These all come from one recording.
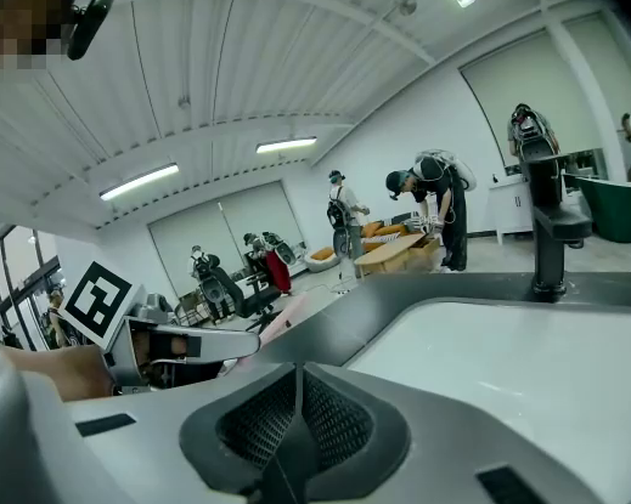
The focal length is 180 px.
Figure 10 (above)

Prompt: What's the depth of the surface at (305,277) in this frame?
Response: Approximately 3.91 meters.

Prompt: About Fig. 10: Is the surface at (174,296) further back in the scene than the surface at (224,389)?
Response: yes

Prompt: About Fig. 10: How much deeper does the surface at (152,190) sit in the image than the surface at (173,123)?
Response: 1.04 meters farther.

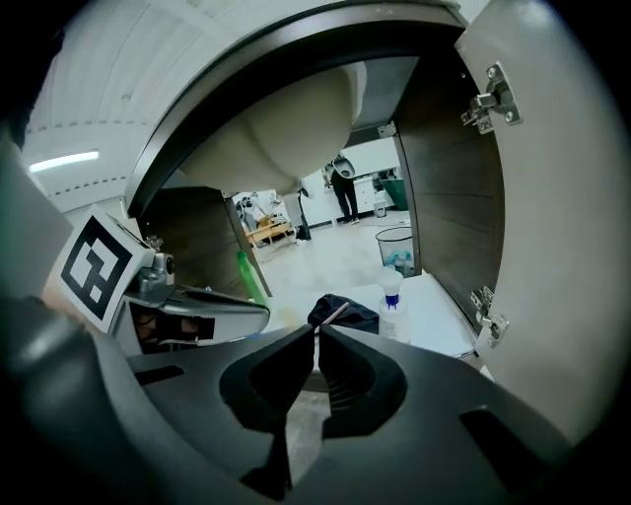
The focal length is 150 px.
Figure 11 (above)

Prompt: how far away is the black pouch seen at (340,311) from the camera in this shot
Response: Somewhere near 0.37 meters.

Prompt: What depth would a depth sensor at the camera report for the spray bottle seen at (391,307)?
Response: Roughly 0.20 meters from the viewpoint.

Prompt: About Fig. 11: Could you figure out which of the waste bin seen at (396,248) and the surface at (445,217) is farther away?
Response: The waste bin seen at (396,248), it's more distant.

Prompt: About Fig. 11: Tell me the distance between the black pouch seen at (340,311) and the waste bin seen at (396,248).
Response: About 0.53 meters apart.

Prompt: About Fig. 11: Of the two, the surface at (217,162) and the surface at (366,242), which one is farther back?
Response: That would be the surface at (366,242).

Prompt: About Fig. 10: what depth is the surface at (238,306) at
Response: Close to 2.02 meters.

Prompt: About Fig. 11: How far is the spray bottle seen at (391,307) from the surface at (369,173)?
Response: Roughly 3.71 meters.

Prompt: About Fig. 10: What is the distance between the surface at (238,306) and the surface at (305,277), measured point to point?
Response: ~2.02 meters

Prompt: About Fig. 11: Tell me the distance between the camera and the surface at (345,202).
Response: 2.74 meters from the camera.

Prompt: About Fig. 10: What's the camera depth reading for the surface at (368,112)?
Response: I'd estimate 3.10 meters.

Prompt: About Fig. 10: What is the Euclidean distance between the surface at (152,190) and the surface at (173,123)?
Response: roughly 1.77 meters

